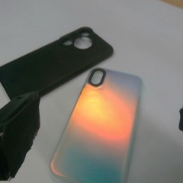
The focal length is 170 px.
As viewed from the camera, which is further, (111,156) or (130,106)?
(130,106)

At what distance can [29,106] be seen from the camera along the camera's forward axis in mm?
78

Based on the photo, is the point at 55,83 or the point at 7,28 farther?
the point at 7,28

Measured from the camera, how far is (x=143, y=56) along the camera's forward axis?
256 mm

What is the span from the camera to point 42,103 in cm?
21.0

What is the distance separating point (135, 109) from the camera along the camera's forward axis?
203 mm

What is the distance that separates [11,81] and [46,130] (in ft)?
0.275

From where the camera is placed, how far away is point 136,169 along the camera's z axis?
0.548 feet

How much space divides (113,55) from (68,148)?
0.153m

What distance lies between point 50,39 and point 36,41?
24mm

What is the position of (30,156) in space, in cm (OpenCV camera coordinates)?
(-6.4, 6.8, 17.5)

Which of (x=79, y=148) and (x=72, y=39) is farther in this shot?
(x=72, y=39)

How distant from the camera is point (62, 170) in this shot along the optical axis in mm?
166

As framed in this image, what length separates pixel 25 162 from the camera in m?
0.172

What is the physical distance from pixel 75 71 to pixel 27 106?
0.154 meters

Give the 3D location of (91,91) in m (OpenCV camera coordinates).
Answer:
(0.001, -0.001, 0.216)

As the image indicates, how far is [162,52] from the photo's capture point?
261 mm
